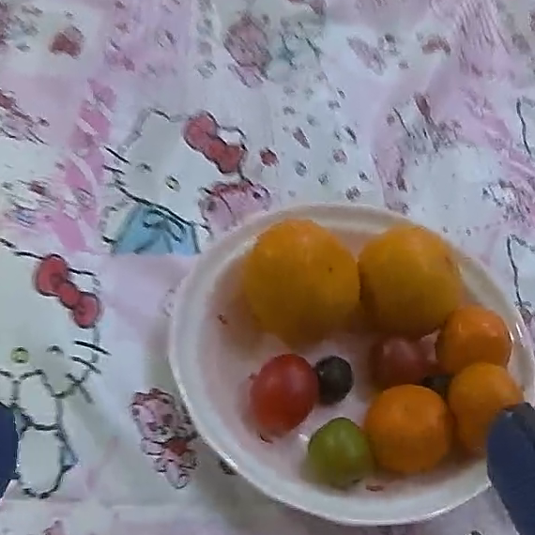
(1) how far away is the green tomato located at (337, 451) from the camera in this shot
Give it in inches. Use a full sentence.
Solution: The distance from the camera to the green tomato located at (337, 451) is 9.8 in.
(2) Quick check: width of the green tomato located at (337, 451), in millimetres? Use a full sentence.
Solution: The green tomato located at (337, 451) is roughly 31 mm across.
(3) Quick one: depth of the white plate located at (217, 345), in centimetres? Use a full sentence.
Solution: In camera coordinates, the white plate located at (217, 345) has a depth of 30.0 cm.
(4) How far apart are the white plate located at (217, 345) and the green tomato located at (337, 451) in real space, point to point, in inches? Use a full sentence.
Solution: The estimated distance from the green tomato located at (337, 451) to the white plate located at (217, 345) is 3.4 in.
